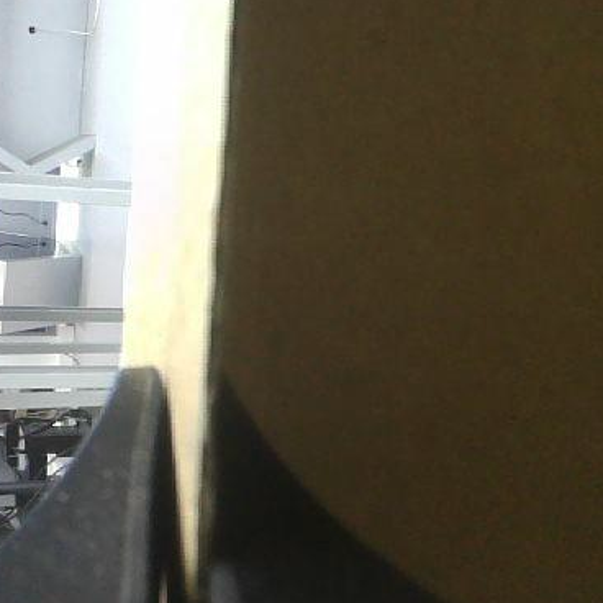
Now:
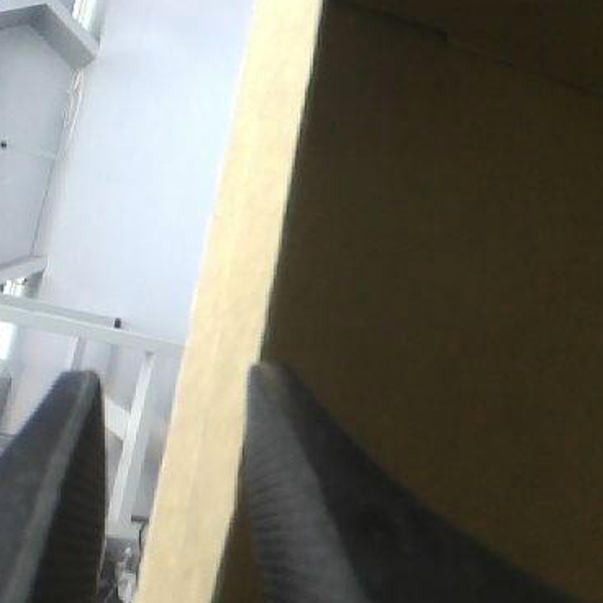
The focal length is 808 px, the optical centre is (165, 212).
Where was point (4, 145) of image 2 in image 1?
[32, 29]
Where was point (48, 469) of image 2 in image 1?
on the gripper
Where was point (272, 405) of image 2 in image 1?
on the gripper
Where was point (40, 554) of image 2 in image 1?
on the gripper
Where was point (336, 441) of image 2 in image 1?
on the gripper
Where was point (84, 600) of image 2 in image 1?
on the gripper
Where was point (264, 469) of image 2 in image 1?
on the gripper
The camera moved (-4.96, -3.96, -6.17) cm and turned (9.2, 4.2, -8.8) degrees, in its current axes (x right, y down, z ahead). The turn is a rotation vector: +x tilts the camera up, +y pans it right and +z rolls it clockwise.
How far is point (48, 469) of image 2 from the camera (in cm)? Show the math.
Same point in image 1: it moves with the camera, so can't triangulate
Depth ≈ 8.8 cm
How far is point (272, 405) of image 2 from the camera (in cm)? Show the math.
Same point in image 1: it moves with the camera, so can't triangulate
Depth ≈ 10.1 cm
